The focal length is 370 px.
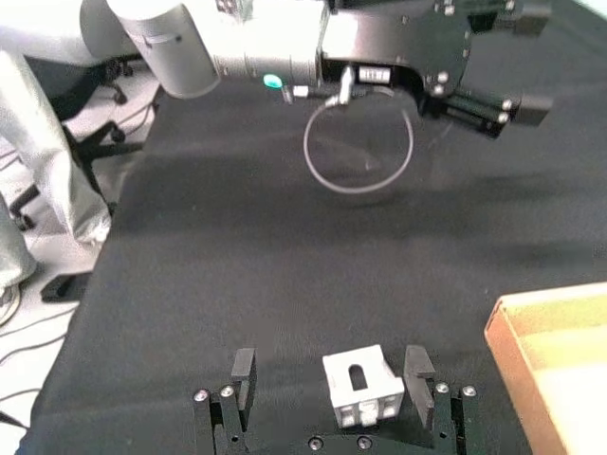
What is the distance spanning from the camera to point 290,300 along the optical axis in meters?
0.262

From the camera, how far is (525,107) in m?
0.226

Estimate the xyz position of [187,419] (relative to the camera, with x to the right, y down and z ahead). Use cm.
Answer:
(-6.7, 11.2, 21.6)

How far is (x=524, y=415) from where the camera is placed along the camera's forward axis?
0.621 feet

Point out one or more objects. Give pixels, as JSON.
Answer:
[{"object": "angle iron", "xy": [362, 384]}]

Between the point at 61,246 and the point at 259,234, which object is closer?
the point at 259,234

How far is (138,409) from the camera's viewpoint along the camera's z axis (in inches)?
8.80

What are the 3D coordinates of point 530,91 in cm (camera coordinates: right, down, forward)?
(24.4, -14.7, 39.7)

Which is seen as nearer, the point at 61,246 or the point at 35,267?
the point at 35,267

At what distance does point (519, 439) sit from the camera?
0.626 feet

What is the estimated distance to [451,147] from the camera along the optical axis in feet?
1.150

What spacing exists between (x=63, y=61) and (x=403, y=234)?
307 millimetres

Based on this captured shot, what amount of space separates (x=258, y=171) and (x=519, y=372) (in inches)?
10.37

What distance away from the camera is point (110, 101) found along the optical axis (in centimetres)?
200.7

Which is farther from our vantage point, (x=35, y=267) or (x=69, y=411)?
(x=35, y=267)

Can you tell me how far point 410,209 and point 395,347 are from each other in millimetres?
120

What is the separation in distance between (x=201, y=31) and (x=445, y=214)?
225 mm

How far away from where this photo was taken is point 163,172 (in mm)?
378
